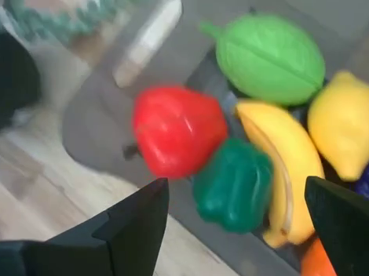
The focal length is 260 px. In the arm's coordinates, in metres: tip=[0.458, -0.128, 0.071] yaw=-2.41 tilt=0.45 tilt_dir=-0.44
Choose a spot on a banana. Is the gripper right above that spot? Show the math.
Banana: at (289, 176)
Spot straight below the gripper: (243, 180)
Gap right in the picture ≈ 0.025 m
Gap up in the picture ≈ 0.001 m
Picture right, in the arm's axes = (cos(yaw), sin(yaw)) = (cos(-2.41), sin(-2.41)) = (-0.744, -0.668)
Picture up, in the arm's axes = (-sin(yaw), cos(yaw)) = (0.668, -0.744)
Move = gap right × picture right + gap up × picture up = 0.025 × (-0.744, -0.668) + 0.001 × (0.668, -0.744) = (-0.018, -0.017) m
New position = tip + move = (0.458, -0.128) + (-0.018, -0.017) = (0.440, -0.145) m
Distance to move = √((-0.018)² + (-0.017)²) = 0.025 m
Lined up (within 0.02 m)? 0.025 ≥ 0.02, so no
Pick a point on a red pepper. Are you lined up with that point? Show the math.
Red pepper: at (177, 130)
Spot straight below the gripper: (243, 180)
Gap right in the picture ≈ -0.036 m
Gap up in the picture ≈ 0.027 m
Picture right, in the arm's axes = (cos(yaw), sin(yaw)) = (cos(-2.41), sin(-2.41)) = (-0.744, -0.668)
Picture up, in the arm's axes = (-sin(yaw), cos(yaw)) = (0.668, -0.744)
Move = gap right × picture right + gap up × picture up = -0.036 × (-0.744, -0.668) + 0.027 × (0.668, -0.744) = (0.045, 0.004) m
New position = tip + move = (0.458, -0.128) + (0.045, 0.004) = (0.503, -0.124) m
Distance to move = √(0.045² + 0.004²) = 0.045 m
Lined up (within 0.02 m)? 0.045 ≥ 0.02, so no
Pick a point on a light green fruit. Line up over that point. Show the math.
Light green fruit: at (270, 58)
Spot straight below the gripper: (243, 180)
Gap right in the picture ≈ 0.015 m
Gap up in the picture ≈ 0.067 m
Picture right, in the arm's axes = (cos(yaw), sin(yaw)) = (cos(-2.41), sin(-2.41)) = (-0.744, -0.668)
Picture up, in the arm's axes = (-sin(yaw), cos(yaw)) = (0.668, -0.744)
Move = gap right × picture right + gap up × picture up = 0.015 × (-0.744, -0.668) + 0.067 × (0.668, -0.744) = (0.034, -0.060) m
New position = tip + move = (0.458, -0.128) + (0.034, -0.060) = (0.492, -0.188) m
Distance to move = √(0.034² + (-0.060)²) = 0.069 m
Lined up before the move (within 0.02 m)? 0.069 ≥ 0.02, so no
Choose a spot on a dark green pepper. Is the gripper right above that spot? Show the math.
Dark green pepper: at (233, 186)
Spot straight below the gripper: (243, 180)
Gap right in the picture ≈ -0.005 m
Gap up in the picture ≈ -0.004 m
Picture right, in the arm's axes = (cos(yaw), sin(yaw)) = (cos(-2.41), sin(-2.41)) = (-0.744, -0.668)
Picture up, in the arm's axes = (-sin(yaw), cos(yaw)) = (0.668, -0.744)
Move = gap right × picture right + gap up × picture up = -0.005 × (-0.744, -0.668) + (-0.004) × (0.668, -0.744) = (0.001, 0.006) m
New position = tip + move = (0.458, -0.128) + (0.001, 0.006) = (0.459, -0.122) m
Distance to move = √(0.001² + 0.006²) = 0.006 m
Lined up (within 0.02 m)? 0.006 < 0.02, so yes
